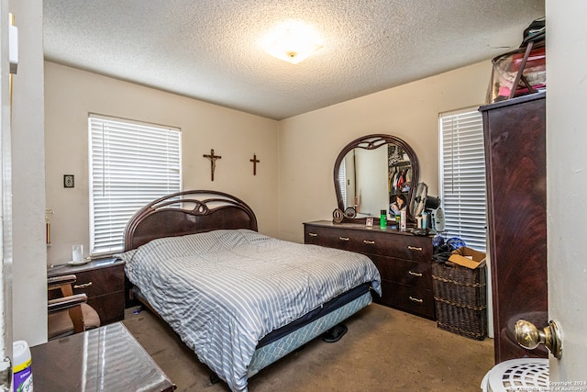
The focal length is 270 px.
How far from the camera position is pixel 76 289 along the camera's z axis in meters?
2.49

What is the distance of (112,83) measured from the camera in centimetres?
308

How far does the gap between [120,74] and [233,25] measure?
1688 mm

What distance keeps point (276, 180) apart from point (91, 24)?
10.6 ft

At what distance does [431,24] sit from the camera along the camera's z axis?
2121 millimetres

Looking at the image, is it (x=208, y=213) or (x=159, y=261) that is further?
(x=208, y=213)

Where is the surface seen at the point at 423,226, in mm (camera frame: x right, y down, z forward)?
(1395, 325, 2932)

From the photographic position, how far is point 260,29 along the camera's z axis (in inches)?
84.7

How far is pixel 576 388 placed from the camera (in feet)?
1.57

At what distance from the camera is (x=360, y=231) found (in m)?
3.32

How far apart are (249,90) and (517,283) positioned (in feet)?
10.7

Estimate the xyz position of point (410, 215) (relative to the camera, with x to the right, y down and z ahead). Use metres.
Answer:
(1.39, 0.23, 3.24)

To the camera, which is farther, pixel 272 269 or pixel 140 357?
pixel 272 269

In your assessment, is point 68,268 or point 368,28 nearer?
point 368,28

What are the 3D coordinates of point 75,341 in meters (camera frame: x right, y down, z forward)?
(-0.84, 0.56, 1.05)

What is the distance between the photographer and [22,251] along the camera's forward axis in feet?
3.36

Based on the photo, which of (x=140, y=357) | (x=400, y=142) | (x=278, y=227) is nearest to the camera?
(x=140, y=357)

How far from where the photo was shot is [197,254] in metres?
2.99

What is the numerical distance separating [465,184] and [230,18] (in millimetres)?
2735

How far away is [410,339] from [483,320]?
68 centimetres

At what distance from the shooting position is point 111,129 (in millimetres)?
3096

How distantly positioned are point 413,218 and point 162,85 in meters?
3.40

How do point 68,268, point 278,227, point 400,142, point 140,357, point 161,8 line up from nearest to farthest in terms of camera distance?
point 140,357 → point 161,8 → point 68,268 → point 400,142 → point 278,227
